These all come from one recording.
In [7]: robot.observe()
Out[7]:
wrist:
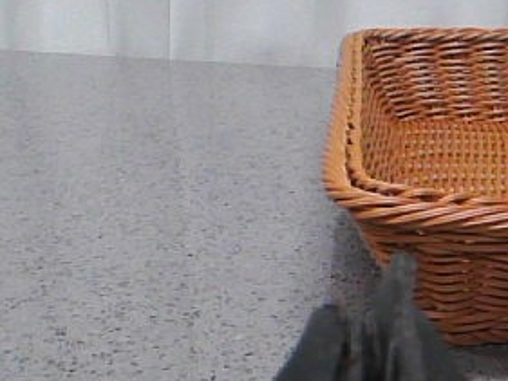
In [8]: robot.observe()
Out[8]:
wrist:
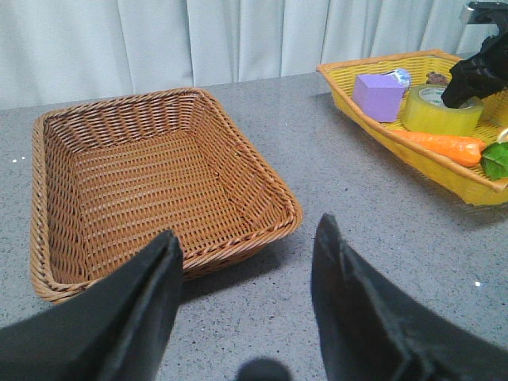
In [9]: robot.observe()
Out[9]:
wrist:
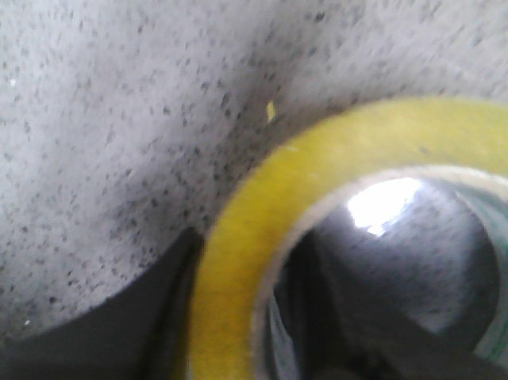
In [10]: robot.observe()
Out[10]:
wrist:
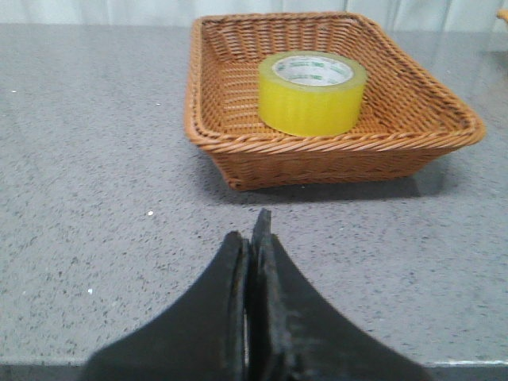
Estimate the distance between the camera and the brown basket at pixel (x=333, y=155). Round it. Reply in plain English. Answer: It's 30 cm away.
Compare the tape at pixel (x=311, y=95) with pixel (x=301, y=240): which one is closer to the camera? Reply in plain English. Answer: Pixel (x=301, y=240) is closest.
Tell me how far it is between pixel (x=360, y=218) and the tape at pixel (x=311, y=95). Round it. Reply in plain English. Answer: About 12 cm, straight-line.
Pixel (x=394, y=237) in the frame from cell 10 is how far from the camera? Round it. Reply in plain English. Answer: Pixel (x=394, y=237) in the frame from cell 10 sits about 30 cm away.
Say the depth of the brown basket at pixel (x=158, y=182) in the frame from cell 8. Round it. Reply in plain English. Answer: Somewhere near 50 cm.
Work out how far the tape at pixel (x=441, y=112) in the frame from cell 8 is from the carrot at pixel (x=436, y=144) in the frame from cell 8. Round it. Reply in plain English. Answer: Straight line: 7 cm.
